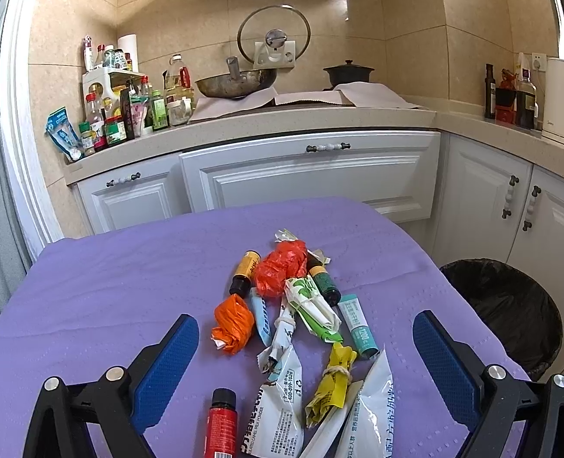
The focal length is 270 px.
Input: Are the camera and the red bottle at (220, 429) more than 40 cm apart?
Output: No.
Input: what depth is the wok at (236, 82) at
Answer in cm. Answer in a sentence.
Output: It's roughly 77.4 cm from the lens.
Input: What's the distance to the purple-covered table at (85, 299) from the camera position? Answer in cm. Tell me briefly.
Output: About 31.7 cm.
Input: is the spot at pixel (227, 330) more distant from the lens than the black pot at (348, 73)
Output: No.
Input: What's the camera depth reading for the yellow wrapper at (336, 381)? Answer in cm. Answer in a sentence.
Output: I'd say 17.5 cm.
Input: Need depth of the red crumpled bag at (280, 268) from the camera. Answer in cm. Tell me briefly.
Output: Roughly 28.8 cm.
